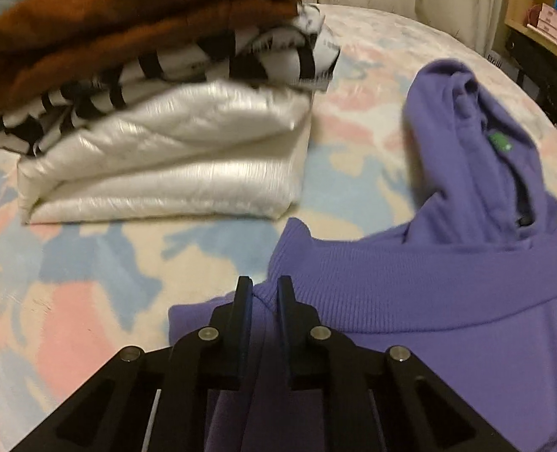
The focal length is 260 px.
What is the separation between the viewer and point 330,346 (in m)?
0.072

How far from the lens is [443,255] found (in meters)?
0.141

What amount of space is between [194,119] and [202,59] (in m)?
0.037

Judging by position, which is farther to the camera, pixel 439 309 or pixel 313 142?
pixel 313 142

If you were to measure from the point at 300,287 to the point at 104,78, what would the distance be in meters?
0.166

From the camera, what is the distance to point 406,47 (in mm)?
471

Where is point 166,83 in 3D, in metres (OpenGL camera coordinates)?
(-0.065, 0.083, -0.125)

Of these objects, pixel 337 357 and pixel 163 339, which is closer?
pixel 337 357

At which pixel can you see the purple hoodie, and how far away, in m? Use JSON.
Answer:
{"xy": [462, 327], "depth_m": 0.117}

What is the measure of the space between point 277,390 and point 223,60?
174mm

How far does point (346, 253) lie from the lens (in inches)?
5.70

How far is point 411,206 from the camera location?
7.60 inches

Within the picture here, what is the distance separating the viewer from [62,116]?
122 millimetres

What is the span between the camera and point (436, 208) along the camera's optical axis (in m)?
0.164

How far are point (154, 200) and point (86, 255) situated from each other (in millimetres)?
72

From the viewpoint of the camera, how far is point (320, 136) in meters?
0.234

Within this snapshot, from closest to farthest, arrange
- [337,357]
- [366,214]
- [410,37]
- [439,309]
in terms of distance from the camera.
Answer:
1. [337,357]
2. [439,309]
3. [366,214]
4. [410,37]

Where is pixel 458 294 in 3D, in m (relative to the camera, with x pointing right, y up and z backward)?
(0.110, -0.043, -0.126)
